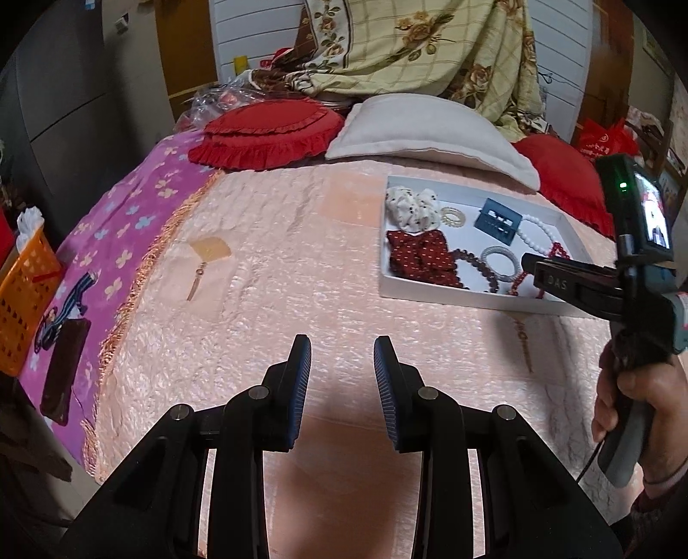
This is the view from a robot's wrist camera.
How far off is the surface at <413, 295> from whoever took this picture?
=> About 260 millimeters.
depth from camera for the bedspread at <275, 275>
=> About 292 millimeters from the camera.
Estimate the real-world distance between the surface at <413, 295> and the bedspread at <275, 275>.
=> ~150 millimeters
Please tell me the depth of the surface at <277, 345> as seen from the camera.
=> Roughly 238 millimeters from the viewpoint.
